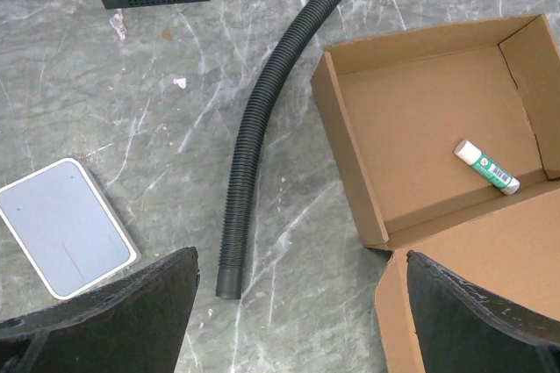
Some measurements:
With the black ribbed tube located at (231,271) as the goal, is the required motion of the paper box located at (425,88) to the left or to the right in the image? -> Left.
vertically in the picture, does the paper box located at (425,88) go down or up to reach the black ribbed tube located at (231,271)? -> Down.
